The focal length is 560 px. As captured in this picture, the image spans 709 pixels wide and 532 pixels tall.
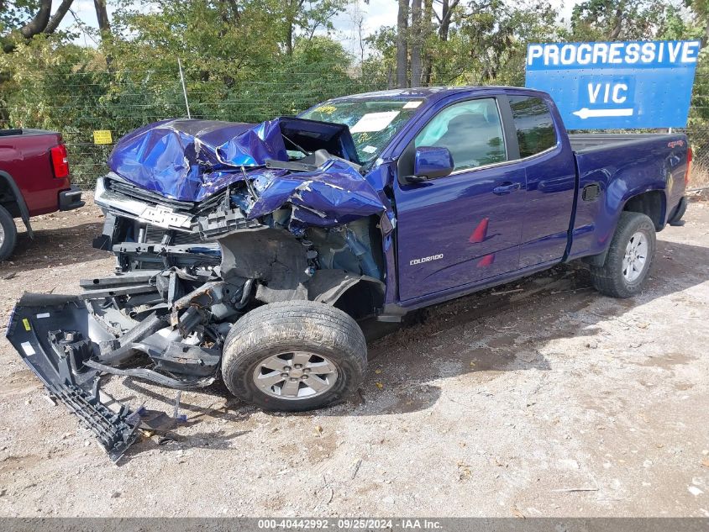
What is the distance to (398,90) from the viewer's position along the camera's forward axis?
4.64 metres

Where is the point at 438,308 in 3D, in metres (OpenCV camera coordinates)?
(0.76, 0.39, 5.14)

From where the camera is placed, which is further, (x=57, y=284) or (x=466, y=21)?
(x=466, y=21)

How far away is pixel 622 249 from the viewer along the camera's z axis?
5.28m

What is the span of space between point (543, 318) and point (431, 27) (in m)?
10.5

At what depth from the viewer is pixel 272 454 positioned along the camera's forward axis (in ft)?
10.3

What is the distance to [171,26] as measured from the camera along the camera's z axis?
11.8 metres

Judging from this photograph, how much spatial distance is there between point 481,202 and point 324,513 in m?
2.38

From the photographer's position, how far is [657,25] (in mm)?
17945

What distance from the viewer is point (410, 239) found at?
371cm

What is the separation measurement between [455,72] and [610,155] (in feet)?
36.3

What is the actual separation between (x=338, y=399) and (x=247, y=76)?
1010 centimetres

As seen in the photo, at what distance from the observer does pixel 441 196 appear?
3825 millimetres

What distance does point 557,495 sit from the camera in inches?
110

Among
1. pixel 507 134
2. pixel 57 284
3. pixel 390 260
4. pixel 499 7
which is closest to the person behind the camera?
pixel 390 260

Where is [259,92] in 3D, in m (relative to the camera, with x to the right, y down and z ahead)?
(-1.87, -3.43, 11.15)

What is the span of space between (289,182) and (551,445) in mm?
2100

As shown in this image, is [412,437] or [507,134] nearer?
[412,437]

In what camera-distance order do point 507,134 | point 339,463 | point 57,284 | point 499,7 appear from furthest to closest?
point 499,7 → point 57,284 → point 507,134 → point 339,463

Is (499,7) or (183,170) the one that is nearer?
(183,170)

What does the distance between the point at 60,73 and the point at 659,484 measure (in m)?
11.5

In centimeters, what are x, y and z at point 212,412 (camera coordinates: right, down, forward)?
(-89, 92, 353)

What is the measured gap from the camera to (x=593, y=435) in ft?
10.8
